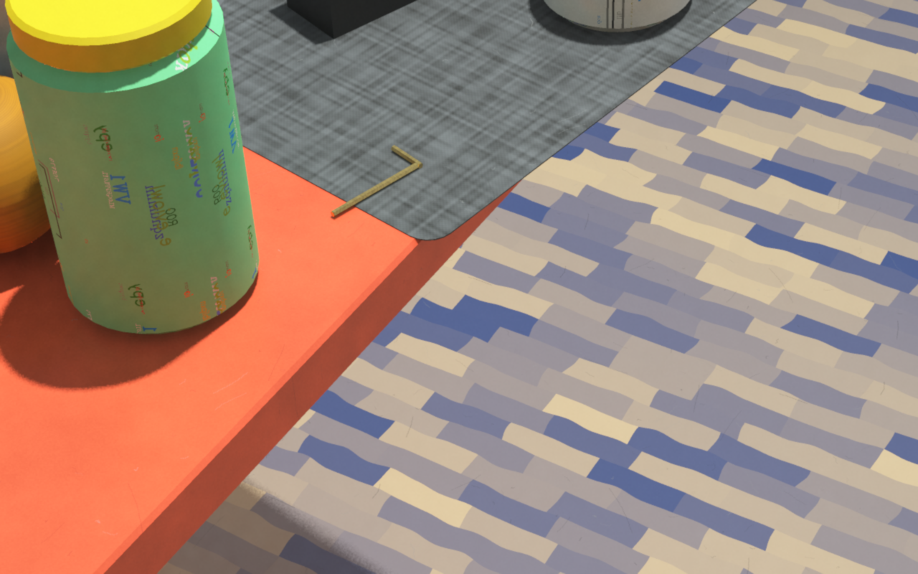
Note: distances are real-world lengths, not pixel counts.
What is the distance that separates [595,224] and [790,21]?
474mm

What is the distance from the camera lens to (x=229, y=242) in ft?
2.327

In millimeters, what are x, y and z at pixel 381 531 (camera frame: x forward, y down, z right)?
(1659, 227, -72)

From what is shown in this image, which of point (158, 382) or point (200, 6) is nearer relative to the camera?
point (200, 6)

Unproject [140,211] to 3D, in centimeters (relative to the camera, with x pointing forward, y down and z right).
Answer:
(67.6, -2.9, -12.0)

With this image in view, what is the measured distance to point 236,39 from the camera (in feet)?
2.899

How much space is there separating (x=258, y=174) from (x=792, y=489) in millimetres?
993

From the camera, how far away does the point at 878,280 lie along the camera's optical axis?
74.48 inches

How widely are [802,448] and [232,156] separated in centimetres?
112.3

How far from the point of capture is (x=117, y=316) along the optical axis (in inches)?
28.08

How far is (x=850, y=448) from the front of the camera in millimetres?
1713

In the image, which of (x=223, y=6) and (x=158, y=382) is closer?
(x=158, y=382)

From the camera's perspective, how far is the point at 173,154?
66.5 centimetres

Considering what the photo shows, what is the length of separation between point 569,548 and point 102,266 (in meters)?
0.999

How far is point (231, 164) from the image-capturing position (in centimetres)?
69.4

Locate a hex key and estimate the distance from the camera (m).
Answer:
(384, 184), 0.788 m

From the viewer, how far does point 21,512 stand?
0.656m

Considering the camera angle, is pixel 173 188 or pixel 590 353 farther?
pixel 590 353
